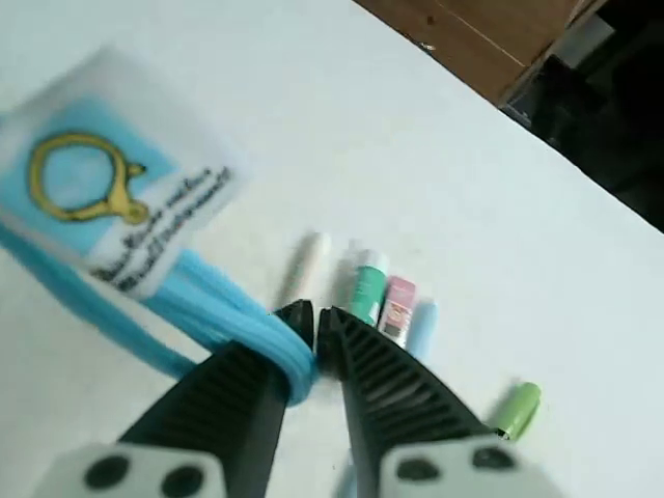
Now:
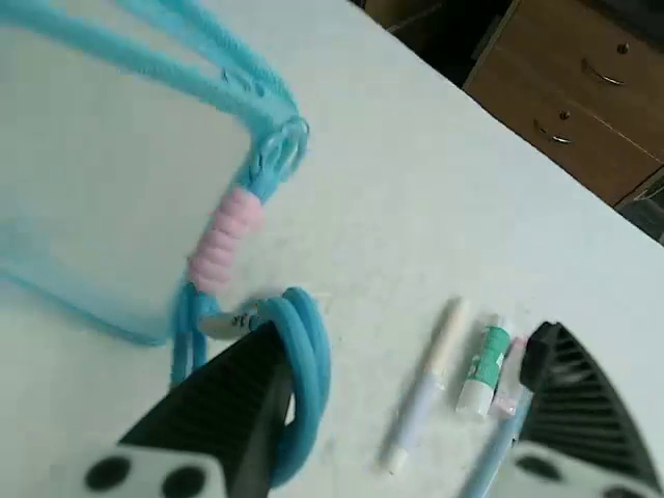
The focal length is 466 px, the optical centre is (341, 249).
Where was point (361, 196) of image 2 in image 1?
[164, 100]
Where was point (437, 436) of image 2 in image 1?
[297, 431]
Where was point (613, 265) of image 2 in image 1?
[497, 172]
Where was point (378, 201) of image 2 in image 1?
[192, 107]
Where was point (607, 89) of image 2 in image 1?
out of view
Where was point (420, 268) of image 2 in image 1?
[262, 198]
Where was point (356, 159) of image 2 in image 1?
[153, 45]
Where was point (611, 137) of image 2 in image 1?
[478, 43]
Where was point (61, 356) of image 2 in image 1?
out of view
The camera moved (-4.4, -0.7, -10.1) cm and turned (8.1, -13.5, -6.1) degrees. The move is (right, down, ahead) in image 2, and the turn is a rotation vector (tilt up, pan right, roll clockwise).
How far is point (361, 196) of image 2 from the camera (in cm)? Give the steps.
Same point in image 1: (164, 100)
Lens distortion: small
Without the rotation = (164, 100) rotated by (-8.1, 13.5, 6.1) degrees = (297, 165)
Parallax in x = 297 − 361 = -64 px
Pixels from centre = 297 − 341 = -44 px
Depth = (focal length × move right − pixels from centre × move ahead) ÷ parallax = (466 × (-4.4) − (-44) × (-10.1)) ÷ (-64) = (-2050.4 − 444.4) ÷ (-64) = -2494.8 ÷ (-64) = 39.0 cm
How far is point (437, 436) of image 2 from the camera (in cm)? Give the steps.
Same point in image 1: (297, 431)
Lens distortion: small
Without the rotation = (297, 431) rotated by (-8.1, 13.5, 6.1) degrees = (384, 512)
Parallax in y = 512 − 436 = 76 px
Pixels from centre = 512 − 249 = 263 px
Depth = (focal length × move down − pixels from centre × move ahead) ÷ parallax = (466 × (-0.7) − 263 × (-10.1)) ÷ 76 = (-326.2 − (-2656.3)) ÷ 76 = 2330.1 ÷ 76 = 30.7 cm
